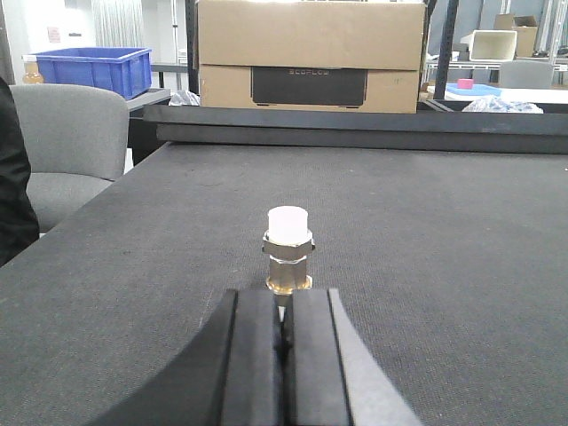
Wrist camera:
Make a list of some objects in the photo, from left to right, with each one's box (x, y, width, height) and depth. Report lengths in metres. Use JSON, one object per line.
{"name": "grey chair", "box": [11, 84, 118, 149], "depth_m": 1.152}
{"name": "bottle with orange liquid", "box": [22, 55, 22, 29], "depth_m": 1.368}
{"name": "blue plastic crate", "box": [36, 47, 115, 52], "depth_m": 1.476}
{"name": "brown cardboard box", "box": [198, 0, 227, 113], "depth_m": 0.883}

